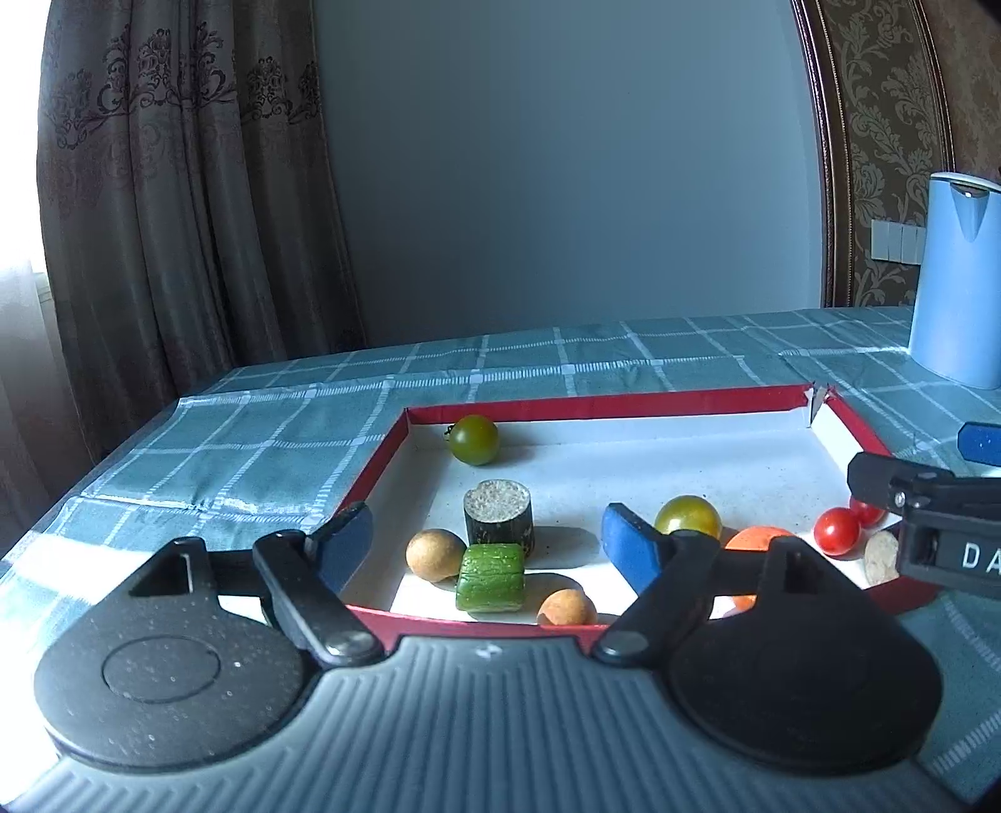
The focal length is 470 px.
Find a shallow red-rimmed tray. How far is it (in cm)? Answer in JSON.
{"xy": [601, 404], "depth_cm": 32.5}
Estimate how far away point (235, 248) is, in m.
0.848
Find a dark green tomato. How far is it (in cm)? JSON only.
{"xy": [474, 439], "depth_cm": 31.1}
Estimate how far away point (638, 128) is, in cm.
89.8
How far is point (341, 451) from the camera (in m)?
0.370
